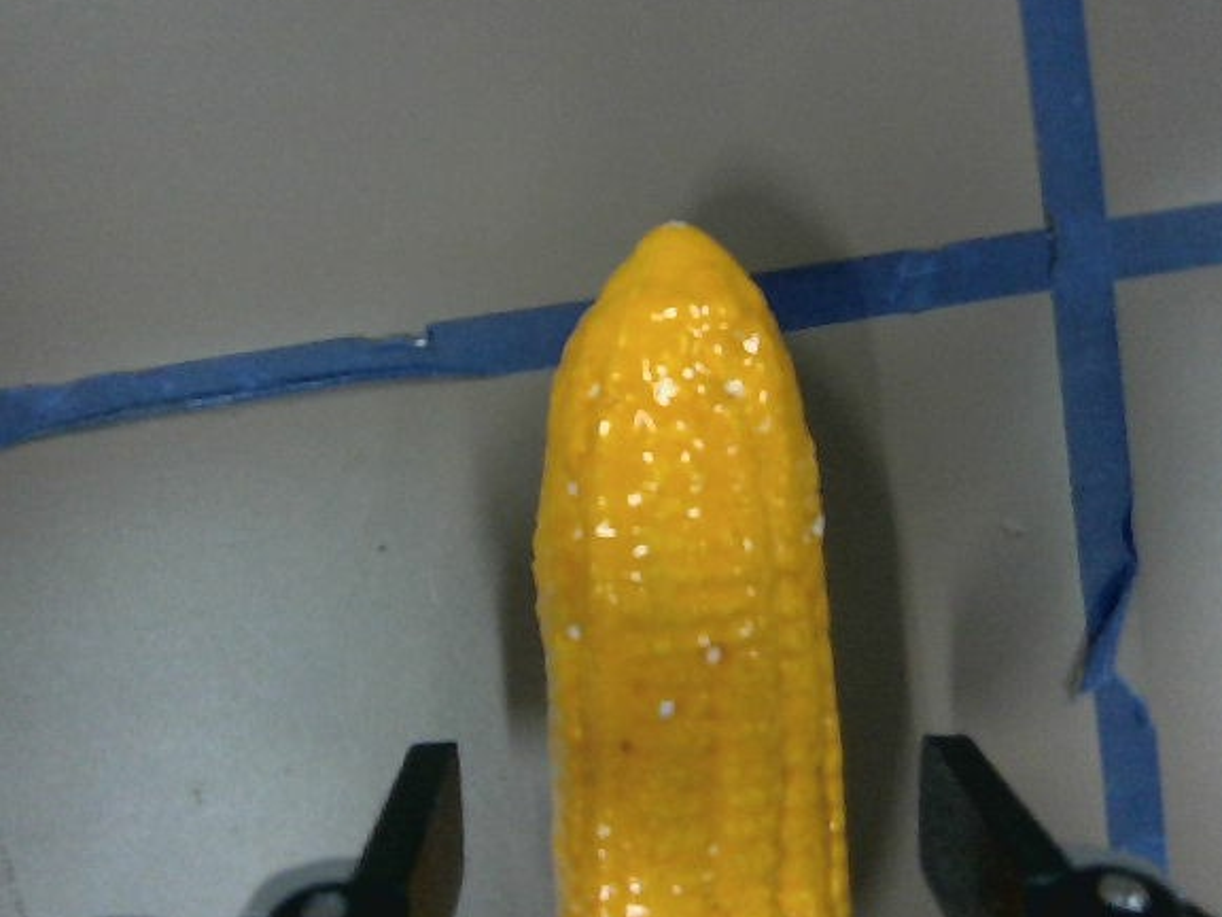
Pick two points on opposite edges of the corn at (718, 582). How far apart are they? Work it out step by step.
Actual size ≈ 4.1 cm
Edges: (539, 595), (824, 575)
Size in the image = √((824 − 539)² + (595 − 575)²) = 286 px
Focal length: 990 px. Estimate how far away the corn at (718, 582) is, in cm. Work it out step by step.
Distance from the camera = focal length × actual size ÷ size in the image = 990 × 4.1 ÷ 286 = 14.2 cm
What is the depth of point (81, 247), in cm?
15.6
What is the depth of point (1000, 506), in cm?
16.3
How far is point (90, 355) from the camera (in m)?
0.158
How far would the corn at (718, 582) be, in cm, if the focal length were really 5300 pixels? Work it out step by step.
Distance from the camera = focal length × actual size ÷ size in the image = 5300 × 4.1 ÷ 286 = 76.0 cm
